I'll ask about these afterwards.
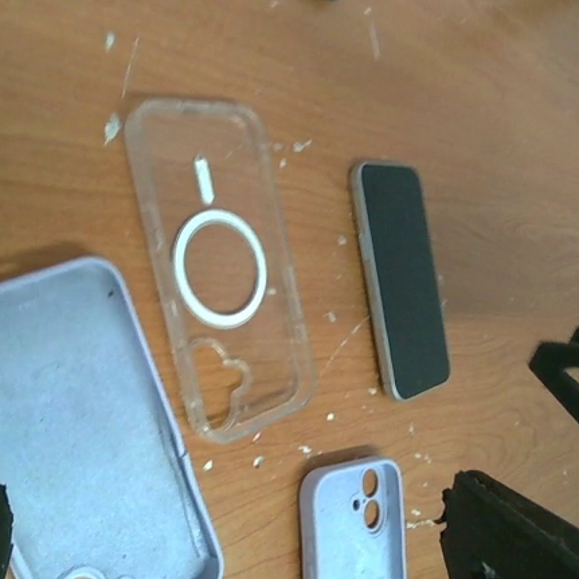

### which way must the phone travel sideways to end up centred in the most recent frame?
left

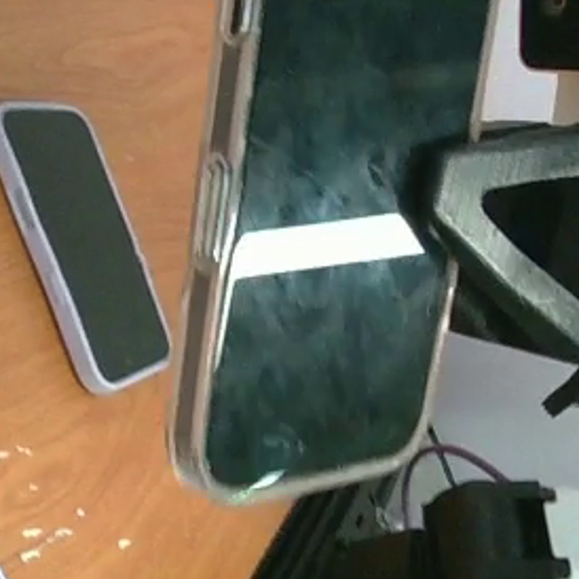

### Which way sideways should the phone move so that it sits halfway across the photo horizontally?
right

